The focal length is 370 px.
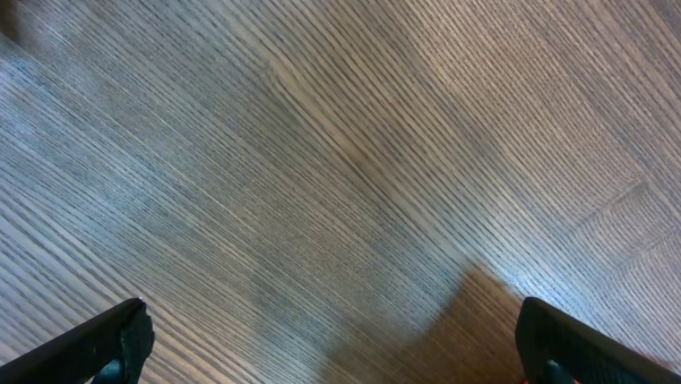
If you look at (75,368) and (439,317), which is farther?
(439,317)

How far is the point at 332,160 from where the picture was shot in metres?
0.174

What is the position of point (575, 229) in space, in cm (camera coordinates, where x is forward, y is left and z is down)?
(19.1, -12.2, 1.9)

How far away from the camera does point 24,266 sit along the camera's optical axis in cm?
18.3

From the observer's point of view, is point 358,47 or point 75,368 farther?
point 358,47

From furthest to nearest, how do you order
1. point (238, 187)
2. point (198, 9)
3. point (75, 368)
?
point (238, 187), point (198, 9), point (75, 368)

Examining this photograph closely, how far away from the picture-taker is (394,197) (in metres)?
0.181

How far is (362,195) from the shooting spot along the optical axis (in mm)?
180

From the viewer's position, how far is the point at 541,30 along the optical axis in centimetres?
16.1

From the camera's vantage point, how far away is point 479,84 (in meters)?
0.167

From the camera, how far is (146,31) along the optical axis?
6.03 inches

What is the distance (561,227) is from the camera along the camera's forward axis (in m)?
0.191

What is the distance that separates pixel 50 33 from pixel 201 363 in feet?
0.585

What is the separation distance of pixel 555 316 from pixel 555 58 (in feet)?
0.430

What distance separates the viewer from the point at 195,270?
0.617 feet

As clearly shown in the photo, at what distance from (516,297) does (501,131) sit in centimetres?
9.3

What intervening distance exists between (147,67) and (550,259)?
0.719ft

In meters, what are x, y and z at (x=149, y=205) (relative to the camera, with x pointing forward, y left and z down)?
(0.176, 0.093, 0.007)

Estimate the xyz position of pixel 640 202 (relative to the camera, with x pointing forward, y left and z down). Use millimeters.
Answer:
(188, -154, 5)

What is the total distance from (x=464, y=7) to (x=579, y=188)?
106 mm

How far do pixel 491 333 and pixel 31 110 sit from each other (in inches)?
10.13

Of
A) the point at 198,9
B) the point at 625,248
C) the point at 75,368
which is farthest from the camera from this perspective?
the point at 625,248

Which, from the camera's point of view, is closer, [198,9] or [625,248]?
[198,9]
